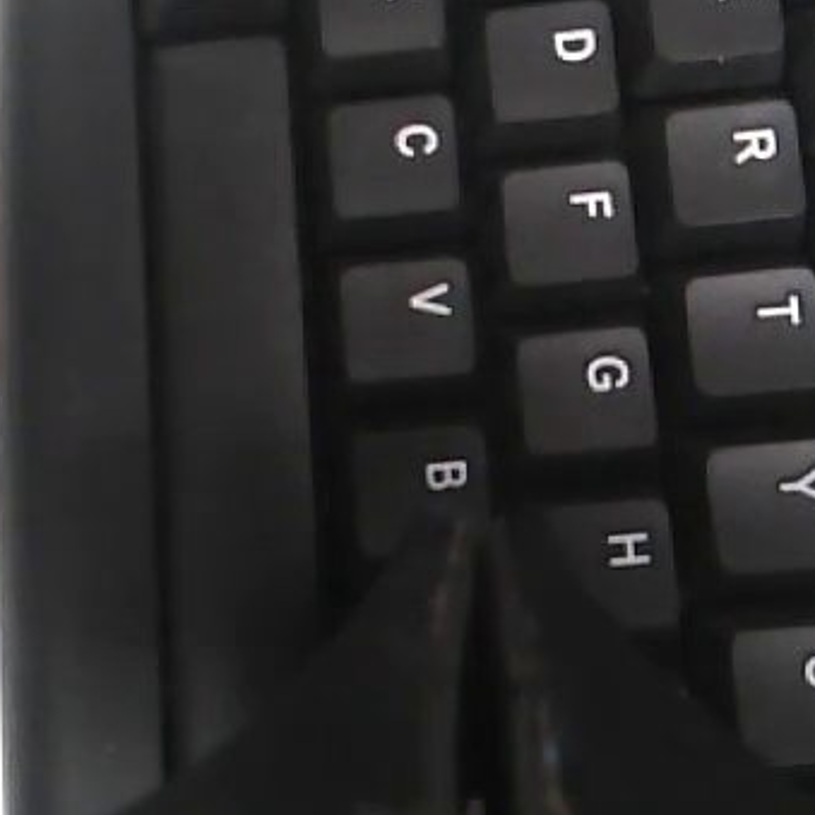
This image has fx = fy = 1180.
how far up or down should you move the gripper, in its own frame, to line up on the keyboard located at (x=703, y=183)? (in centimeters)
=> Up 4.2 cm.
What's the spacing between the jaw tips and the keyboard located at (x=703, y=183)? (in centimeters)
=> About 5.8 cm.
